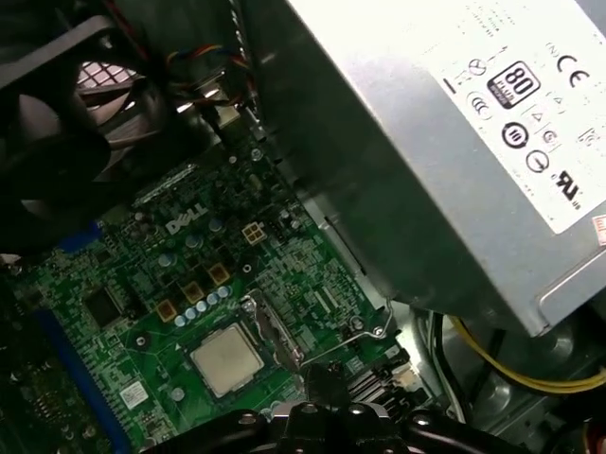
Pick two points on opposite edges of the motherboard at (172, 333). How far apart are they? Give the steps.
Actual size ≈ 16.4 cm
Edges: (83, 393), (323, 233)
Size in the image = √((323 - 83)² + (393 - 233)²) = 288 px
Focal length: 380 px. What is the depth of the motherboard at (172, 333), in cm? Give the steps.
Depth = focal length · actual size / size in the image = 380 · 16.4 / 288 = 21.6 cm
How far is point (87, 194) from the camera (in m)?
0.169
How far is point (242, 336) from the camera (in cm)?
21.6
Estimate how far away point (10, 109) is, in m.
0.114
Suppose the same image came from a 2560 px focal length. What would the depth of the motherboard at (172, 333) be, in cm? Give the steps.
Depth = focal length · actual size / size in the image = 2560 · 16.4 / 288 = 145.8 cm
